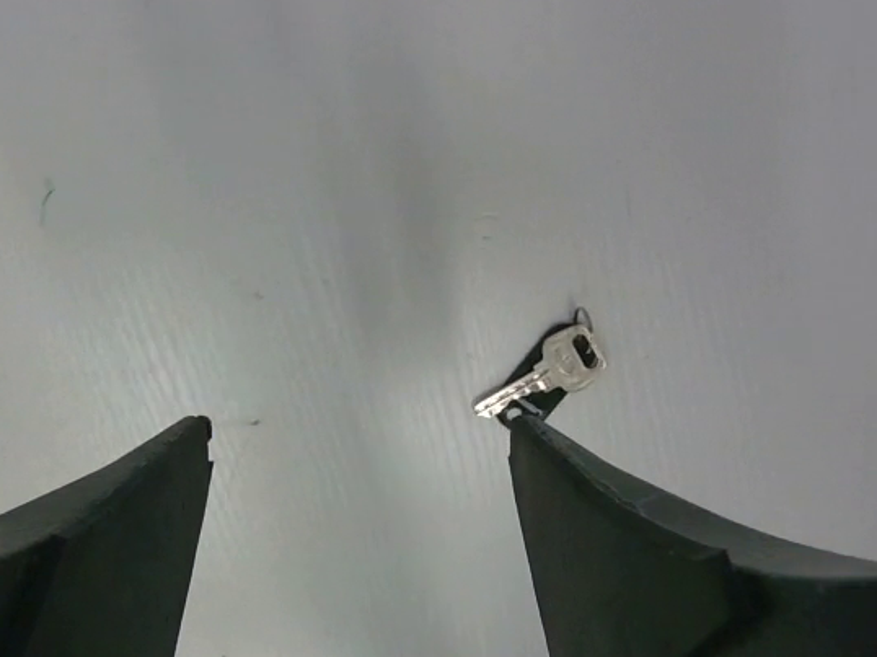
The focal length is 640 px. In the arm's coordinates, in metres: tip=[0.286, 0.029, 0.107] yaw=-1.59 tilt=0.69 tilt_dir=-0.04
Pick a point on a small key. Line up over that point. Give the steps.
Small key: pixel (572, 362)
Going straight down, the gripper lands at: (359, 350)
Offset right in the picture ≈ 0.082 m
Offset up in the picture ≈ -0.005 m
Picture right, in the arm's axes = (cos(yaw), sin(yaw)) = (cos(-1.59), sin(-1.59)) = (-0.019, -1.000)
Picture up, in the arm's axes = (-sin(yaw), cos(yaw)) = (1.000, -0.019)
Move = offset right · picture right + offset up · picture up = 0.082 · (-0.019, -1.000) + (-0.005) · (1.000, -0.019) = (-0.007, -0.082) m
New position = tip + move = (0.286, 0.029) + (-0.007, -0.082) = (0.279, -0.053) m
Length of the move = √((-0.007)² + (-0.082)²) = 0.082 m
Lined up before moving (within 0.02 m)? 0.082 ≥ 0.02, so no
